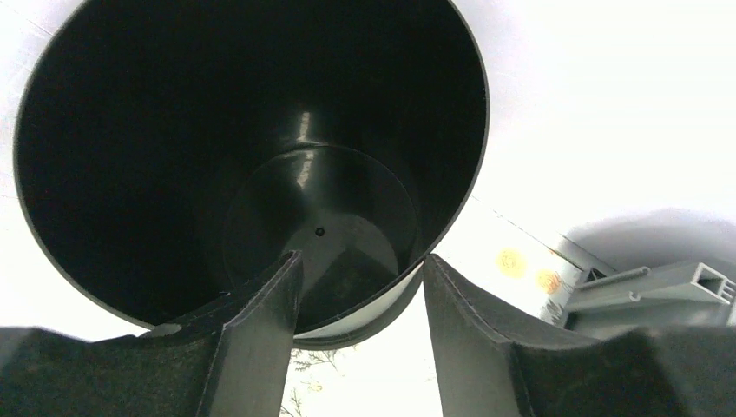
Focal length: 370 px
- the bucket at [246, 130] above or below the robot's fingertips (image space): above
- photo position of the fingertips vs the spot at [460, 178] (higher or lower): lower
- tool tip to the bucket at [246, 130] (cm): 19
